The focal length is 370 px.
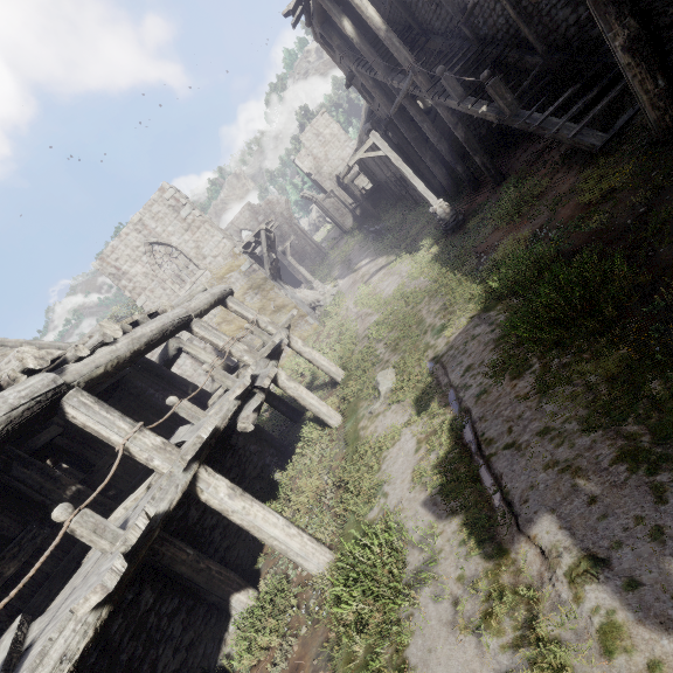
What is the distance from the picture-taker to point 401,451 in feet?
20.5

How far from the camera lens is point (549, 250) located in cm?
693

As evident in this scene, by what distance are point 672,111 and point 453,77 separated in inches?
286

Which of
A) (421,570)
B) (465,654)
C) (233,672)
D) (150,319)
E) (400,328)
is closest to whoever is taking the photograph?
(465,654)

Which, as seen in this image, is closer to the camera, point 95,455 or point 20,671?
point 20,671

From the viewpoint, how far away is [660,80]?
6061 mm

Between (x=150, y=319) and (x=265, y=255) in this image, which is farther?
(x=265, y=255)

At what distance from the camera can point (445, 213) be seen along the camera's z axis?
564 inches

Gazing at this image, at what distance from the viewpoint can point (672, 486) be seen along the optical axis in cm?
286

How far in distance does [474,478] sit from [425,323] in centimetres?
556

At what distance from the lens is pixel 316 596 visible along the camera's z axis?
5.72 meters

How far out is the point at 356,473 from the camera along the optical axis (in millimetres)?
7040

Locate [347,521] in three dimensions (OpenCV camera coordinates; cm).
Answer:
(19, 311, 633)

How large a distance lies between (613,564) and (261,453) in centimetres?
881

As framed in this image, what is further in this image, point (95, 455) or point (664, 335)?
point (95, 455)

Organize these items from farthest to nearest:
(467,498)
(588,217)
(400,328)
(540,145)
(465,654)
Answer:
(540,145) > (400,328) > (588,217) > (467,498) > (465,654)

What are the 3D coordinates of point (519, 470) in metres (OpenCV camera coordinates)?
(2.03, 1.48, 4.16)

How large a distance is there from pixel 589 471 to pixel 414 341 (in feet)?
19.6

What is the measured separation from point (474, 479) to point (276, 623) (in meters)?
3.89

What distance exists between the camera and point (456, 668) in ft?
10.4

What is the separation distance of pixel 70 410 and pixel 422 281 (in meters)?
10.3

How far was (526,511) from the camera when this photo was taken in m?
3.75

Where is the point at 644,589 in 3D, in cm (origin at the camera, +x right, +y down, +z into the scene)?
(213, 175, 259)
